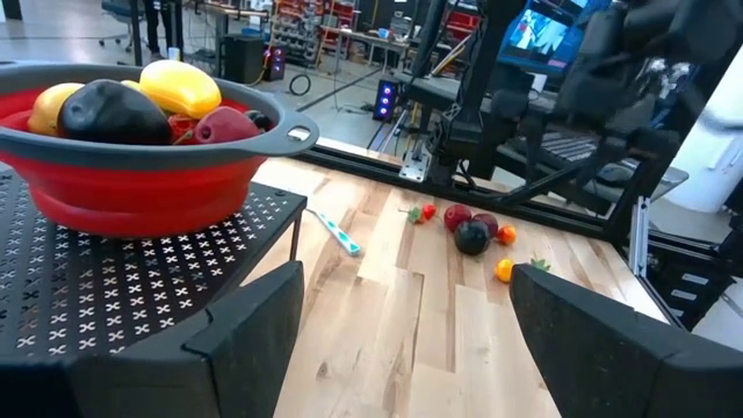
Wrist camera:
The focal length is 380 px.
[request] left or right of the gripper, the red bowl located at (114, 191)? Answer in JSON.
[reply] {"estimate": "left"}
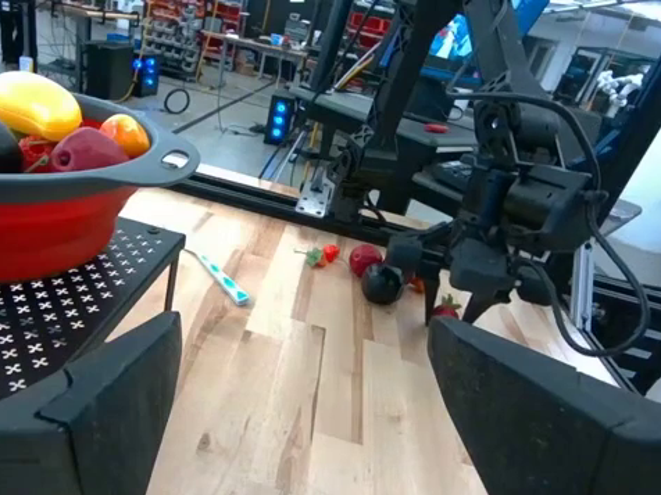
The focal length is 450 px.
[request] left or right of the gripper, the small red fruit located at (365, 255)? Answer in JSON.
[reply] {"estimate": "right"}
